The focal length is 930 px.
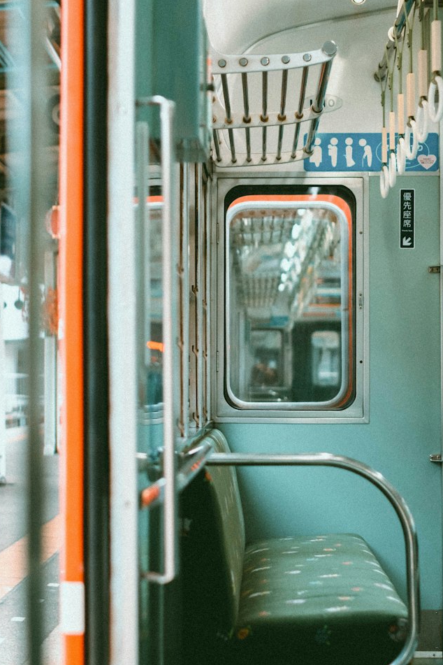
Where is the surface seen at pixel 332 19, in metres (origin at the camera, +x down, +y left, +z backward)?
(-1.54, -0.55, -4.58)

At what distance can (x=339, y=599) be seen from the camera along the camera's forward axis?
10.0 feet

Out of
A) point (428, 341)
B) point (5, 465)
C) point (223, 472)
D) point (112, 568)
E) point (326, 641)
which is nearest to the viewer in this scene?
point (112, 568)

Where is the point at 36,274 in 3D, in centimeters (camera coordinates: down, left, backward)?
(-8, 27, -134)

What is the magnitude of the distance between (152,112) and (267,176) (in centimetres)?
270

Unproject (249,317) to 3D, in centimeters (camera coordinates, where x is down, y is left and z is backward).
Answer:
(-7, -14, -459)

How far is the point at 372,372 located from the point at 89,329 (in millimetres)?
3002

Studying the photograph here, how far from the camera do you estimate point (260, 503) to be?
14.8ft

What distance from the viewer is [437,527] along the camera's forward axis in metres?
4.41

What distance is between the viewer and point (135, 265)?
1.67 metres

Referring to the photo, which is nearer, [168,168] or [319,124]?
[168,168]

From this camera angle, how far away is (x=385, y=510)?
4.47m

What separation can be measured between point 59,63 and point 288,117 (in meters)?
1.65

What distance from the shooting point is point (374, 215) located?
449cm

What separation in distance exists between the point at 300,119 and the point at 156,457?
198 centimetres

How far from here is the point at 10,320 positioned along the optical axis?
35.2 feet

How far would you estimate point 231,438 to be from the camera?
14.8ft

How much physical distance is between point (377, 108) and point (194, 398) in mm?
1799

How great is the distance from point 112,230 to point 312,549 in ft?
8.78

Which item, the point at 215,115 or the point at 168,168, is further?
the point at 215,115

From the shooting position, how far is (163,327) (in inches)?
73.9

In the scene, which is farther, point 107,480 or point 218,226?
point 218,226

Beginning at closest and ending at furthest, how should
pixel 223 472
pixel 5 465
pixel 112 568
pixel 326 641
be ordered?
pixel 112 568, pixel 326 641, pixel 223 472, pixel 5 465
